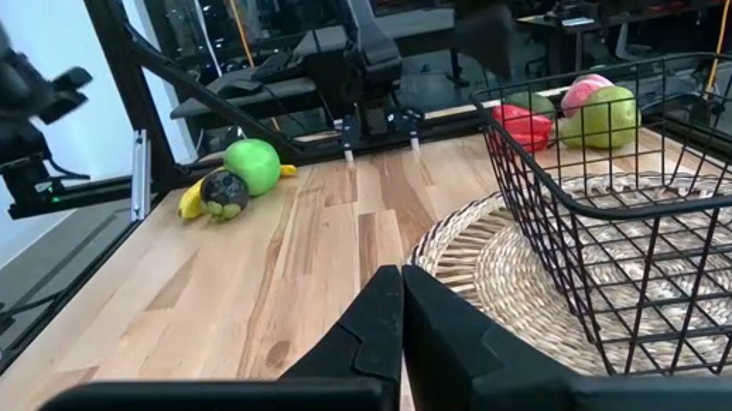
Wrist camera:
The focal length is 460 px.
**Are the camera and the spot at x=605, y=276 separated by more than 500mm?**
No.

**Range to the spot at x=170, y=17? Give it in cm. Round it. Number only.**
352

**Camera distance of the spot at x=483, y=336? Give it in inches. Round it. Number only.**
3

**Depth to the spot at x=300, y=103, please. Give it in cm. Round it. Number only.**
110

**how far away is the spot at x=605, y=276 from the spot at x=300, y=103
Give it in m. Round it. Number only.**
0.87

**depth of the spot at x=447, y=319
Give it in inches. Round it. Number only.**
3

